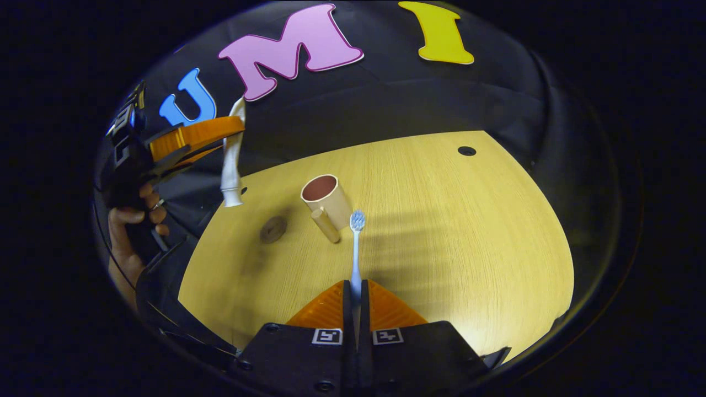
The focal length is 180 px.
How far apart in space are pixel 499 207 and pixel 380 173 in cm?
31.3

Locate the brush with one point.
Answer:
(356,242)

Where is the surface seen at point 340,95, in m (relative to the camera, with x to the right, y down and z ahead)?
(-0.038, -0.348, 0.419)

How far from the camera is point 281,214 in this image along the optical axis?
47.5 cm

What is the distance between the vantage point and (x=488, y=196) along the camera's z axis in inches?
11.95

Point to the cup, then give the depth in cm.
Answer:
[325,197], 30.4 cm

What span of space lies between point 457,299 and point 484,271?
0.227 feet

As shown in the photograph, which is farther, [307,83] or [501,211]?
[307,83]

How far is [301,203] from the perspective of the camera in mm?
479

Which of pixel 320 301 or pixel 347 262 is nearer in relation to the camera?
pixel 320 301

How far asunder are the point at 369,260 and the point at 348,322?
9.23 inches

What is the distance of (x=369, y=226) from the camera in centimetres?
35.6

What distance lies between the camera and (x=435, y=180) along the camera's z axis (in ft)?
1.270

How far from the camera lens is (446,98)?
389 mm

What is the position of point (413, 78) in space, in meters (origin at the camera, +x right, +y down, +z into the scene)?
(0.165, -0.388, 0.350)

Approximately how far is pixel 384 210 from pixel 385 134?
0.335 metres

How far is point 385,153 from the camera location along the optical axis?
53.0 centimetres

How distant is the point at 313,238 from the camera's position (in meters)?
0.377

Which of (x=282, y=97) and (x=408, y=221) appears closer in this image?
(x=408, y=221)

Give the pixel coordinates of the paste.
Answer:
[231,160]
